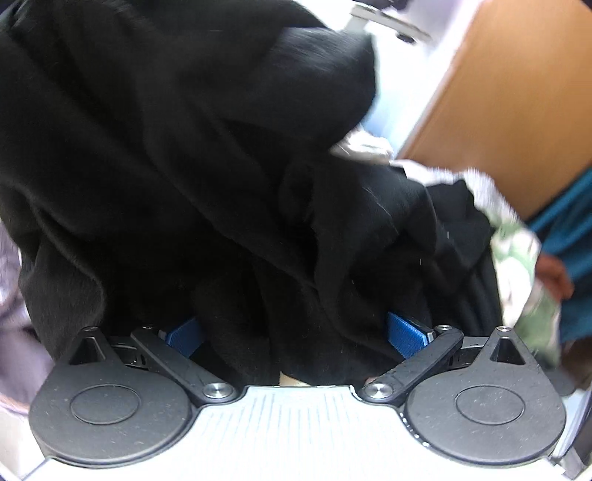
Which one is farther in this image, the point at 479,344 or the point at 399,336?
the point at 399,336

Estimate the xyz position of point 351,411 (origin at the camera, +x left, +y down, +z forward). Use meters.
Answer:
(-0.012, 0.038, 0.053)

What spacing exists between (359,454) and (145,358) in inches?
2.89

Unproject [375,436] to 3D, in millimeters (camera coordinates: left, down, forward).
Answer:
(-16, 39, 45)

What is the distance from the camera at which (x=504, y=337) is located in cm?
7.5

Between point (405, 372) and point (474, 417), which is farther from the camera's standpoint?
point (405, 372)

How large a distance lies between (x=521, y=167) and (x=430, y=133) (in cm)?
18.7

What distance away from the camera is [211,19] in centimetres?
6.0

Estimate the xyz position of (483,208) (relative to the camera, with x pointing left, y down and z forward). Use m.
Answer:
(-0.308, -0.060, 0.378)

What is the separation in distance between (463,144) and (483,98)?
3.85 inches

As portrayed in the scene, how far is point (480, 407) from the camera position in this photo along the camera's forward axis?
0.046 metres

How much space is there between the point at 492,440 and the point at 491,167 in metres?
0.502

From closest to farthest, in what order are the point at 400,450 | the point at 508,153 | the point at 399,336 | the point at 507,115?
the point at 400,450
the point at 399,336
the point at 507,115
the point at 508,153

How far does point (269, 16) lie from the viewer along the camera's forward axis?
67mm

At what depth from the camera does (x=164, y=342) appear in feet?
0.267

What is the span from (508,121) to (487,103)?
0.159ft

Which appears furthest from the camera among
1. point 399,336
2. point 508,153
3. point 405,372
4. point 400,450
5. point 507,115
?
point 508,153

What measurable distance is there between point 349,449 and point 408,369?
3.5 centimetres

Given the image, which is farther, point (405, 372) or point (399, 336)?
point (399, 336)

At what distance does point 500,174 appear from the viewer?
15.36 inches

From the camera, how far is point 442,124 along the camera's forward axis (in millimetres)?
372

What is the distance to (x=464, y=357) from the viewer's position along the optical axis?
8.2cm

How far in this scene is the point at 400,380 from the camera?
0.208ft
